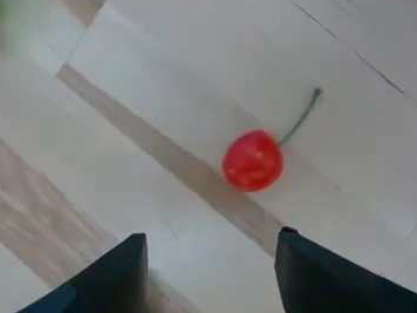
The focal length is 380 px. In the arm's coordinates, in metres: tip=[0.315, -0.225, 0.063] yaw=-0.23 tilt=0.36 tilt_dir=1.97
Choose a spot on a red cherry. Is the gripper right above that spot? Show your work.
Red cherry: pixel (251, 160)
Going straight down, the gripper lands at: (227, 215)
Offset right in the image ~ 0.011 m
Offset up in the image ~ 0.025 m
Image right, in the arm's axes = (cos(yaw), sin(yaw)) = (cos(-0.23), sin(-0.23)) = (0.974, -0.228)
Image up, in the arm's axes = (-sin(yaw), cos(yaw)) = (0.228, 0.974)
Move = offset right * image right + offset up * image up = 0.011 * (0.974, -0.228) + 0.025 * (0.228, 0.974) = (0.016, 0.022) m
Goal = tip + move = (0.315, -0.225) + (0.016, 0.022) = (0.331, -0.203) m
Distance to move = sqrt(0.016**2 + 0.022**2) = 0.027 m
Lined up (within 0.02 m)? 0.027 >= 0.02, so no
